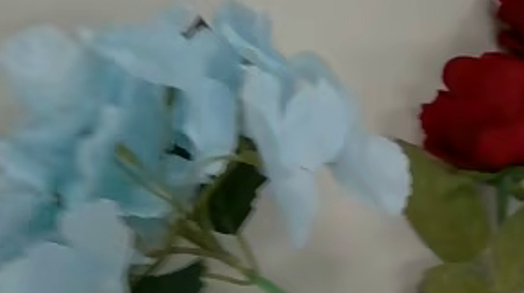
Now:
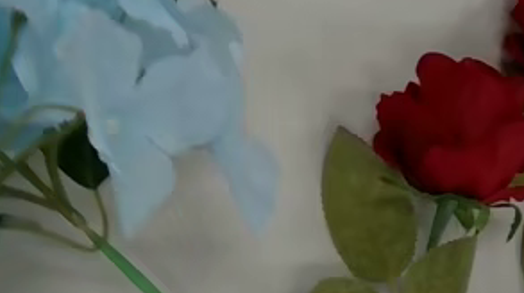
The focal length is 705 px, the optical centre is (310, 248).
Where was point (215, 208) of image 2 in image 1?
[320, 233]
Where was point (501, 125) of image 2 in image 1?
out of view
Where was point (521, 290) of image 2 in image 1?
out of view
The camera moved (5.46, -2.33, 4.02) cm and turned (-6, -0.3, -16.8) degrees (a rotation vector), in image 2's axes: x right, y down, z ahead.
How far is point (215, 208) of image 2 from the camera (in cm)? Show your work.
In image 1: (320, 233)
Lens distortion: small
With the camera's turn undone = (320, 233) rotated by (6, 0.3, 16.8) degrees = (338, 164)
Parallax in x = 338 − 215 = 123 px
Pixels from centre = 338 − 310 = 28 px
Depth = (focal length × move right − pixels from centre × move ahead) / parallax = (705 × 5.46 − 28 × 4.02) / 123 = (3849.3 − 112.56) / 123 = 3736.74 / 123 = 30.4 cm
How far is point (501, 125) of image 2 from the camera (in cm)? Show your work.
In image 1: out of view, so can't triangulate
Estimated depth ≈ 31.2 cm
